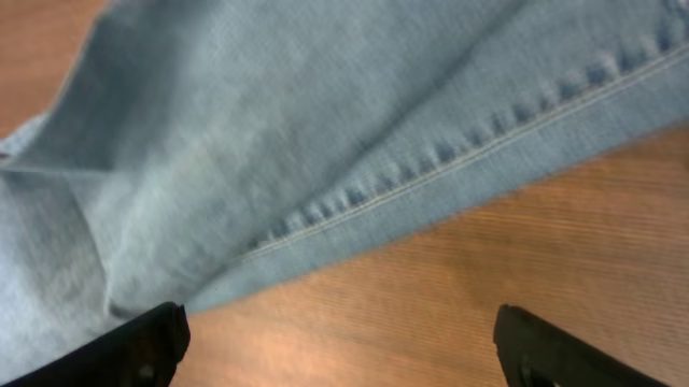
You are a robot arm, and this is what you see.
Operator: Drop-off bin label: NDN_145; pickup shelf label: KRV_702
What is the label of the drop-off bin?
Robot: The drop-off bin label is NDN_145.
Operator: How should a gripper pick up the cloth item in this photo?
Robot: Pinch a raised fold of the fabric firmly and lift it slowly so it doesn't slip.
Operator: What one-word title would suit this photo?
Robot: Denim
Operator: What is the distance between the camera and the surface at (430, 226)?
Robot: Close to 16 centimeters.
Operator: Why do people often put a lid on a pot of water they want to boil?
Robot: The lid traps heat, so the water boils sooner.
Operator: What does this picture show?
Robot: A blue denim garment with a stitched, puckered seam lies on a brown wood-grain surface, with two dark gripper tips at the bottom edge.
